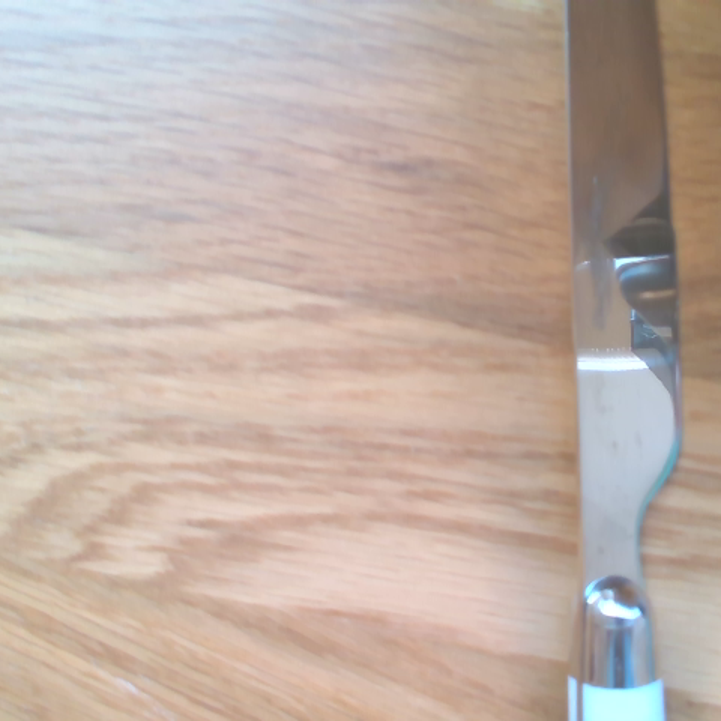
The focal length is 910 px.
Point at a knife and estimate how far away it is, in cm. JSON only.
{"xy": [624, 239], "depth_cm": 14.4}
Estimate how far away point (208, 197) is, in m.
0.143
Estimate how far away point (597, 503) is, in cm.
14.5
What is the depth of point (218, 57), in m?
0.143
